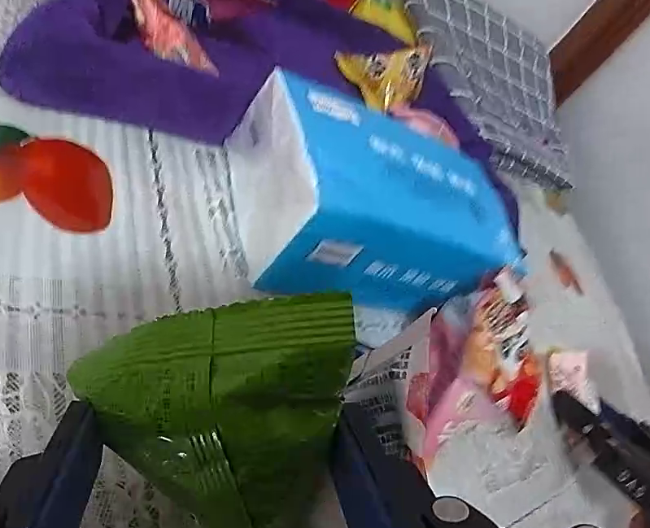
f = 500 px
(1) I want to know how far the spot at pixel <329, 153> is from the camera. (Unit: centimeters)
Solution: 19.8 centimeters
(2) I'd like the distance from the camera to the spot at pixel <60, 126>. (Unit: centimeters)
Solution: 19.6 centimeters
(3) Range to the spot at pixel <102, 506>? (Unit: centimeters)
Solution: 12.3 centimeters
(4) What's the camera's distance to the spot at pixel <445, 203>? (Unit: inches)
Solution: 9.2 inches
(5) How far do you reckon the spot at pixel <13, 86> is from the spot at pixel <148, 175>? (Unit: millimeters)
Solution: 77 millimeters
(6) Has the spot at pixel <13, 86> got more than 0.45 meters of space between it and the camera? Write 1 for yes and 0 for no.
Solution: 0
